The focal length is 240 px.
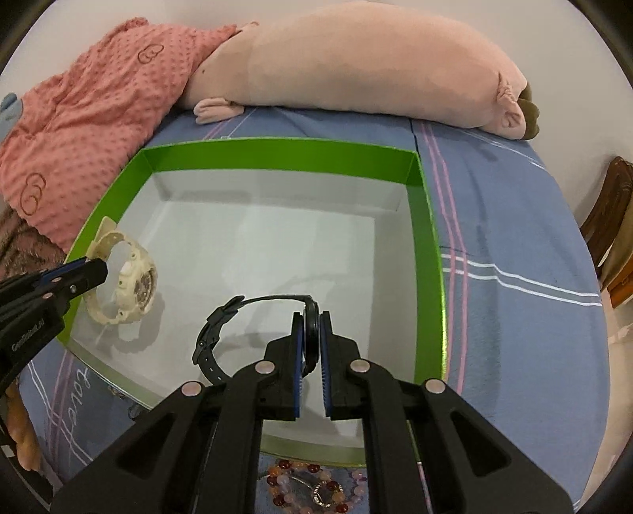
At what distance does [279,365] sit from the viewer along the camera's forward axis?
8.1 cm

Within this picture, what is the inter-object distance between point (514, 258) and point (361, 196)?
0.605 feet

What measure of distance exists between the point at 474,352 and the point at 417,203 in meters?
0.128

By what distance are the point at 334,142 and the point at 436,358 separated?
16.7 centimetres

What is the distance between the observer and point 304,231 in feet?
0.721

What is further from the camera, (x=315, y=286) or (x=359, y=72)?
(x=359, y=72)

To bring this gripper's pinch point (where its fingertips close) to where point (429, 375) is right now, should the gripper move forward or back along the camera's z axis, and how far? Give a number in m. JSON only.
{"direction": "back", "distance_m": 0.031}

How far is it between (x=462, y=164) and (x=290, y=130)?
25.3 cm

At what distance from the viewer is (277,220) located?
0.227 meters

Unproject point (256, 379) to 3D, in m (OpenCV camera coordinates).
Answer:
(-0.018, 0.039, 0.070)

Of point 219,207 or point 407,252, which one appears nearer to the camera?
point 407,252

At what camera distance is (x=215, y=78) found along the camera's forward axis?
319 mm

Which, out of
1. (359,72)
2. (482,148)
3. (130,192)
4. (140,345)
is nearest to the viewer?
(140,345)

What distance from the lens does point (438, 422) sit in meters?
0.050

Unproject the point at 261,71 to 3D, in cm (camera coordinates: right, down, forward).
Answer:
(-8.1, -29.6, 29.5)

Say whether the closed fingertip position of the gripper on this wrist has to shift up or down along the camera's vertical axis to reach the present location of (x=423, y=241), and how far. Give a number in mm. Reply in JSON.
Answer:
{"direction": "up", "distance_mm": 47}

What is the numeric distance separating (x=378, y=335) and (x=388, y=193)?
0.411ft

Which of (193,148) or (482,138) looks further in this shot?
(482,138)

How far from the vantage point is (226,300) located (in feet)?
0.610

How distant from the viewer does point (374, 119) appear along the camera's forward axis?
33.7cm

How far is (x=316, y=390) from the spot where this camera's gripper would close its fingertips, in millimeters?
57

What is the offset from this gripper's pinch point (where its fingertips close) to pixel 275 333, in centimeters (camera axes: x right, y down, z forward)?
(-2.8, 1.8, 4.2)

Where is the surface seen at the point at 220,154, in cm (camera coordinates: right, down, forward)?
(-8.7, -9.9, 20.4)

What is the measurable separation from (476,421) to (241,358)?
0.504ft

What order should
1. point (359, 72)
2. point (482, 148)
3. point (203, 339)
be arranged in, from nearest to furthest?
point (203, 339) < point (359, 72) < point (482, 148)

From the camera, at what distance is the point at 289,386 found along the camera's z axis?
0.234 feet

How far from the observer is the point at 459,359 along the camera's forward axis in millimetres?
154
